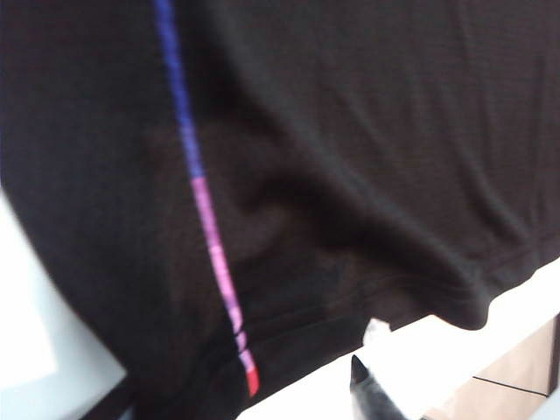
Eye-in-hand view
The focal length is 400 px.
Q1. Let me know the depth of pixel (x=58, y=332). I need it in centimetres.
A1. Looks like 8.7 centimetres.

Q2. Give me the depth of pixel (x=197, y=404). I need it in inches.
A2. About 4.3 inches.

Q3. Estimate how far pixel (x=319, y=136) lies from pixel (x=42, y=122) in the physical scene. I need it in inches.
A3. Close to 2.8 inches.

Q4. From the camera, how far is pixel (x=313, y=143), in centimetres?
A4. Looks like 11.6 centimetres.

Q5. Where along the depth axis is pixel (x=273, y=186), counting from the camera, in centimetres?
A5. Around 11.3 centimetres.

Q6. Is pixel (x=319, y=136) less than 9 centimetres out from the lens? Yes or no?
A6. No.

